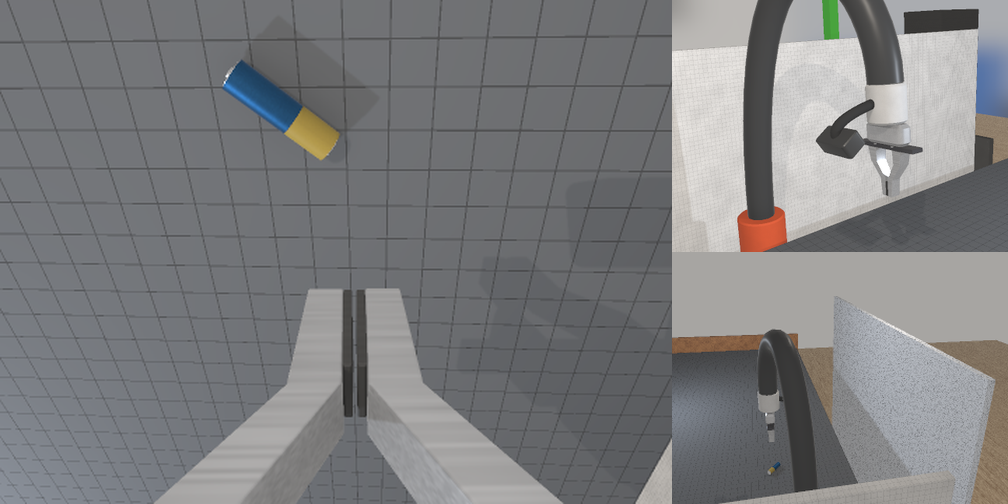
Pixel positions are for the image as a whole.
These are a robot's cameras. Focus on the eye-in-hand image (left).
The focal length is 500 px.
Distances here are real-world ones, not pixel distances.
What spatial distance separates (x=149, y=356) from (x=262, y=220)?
131 mm

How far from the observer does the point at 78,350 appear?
0.32 meters

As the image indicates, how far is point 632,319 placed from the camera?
267mm

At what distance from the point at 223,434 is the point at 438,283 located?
0.20 metres

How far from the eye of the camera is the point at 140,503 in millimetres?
422

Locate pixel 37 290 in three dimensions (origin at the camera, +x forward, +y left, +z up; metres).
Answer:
(0.292, 0.170, -0.022)

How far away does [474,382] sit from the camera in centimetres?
30.5

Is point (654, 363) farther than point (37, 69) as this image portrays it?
Yes

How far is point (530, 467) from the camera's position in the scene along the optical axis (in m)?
0.35

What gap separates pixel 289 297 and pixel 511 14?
17.4 centimetres

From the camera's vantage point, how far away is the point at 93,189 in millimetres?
249

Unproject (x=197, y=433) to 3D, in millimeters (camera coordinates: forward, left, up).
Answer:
(359, 98, -129)

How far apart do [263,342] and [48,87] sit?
0.17 m

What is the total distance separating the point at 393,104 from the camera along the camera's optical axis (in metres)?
0.21

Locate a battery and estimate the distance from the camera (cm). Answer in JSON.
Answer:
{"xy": [280, 109], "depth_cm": 20.3}

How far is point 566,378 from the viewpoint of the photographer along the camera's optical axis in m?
0.30
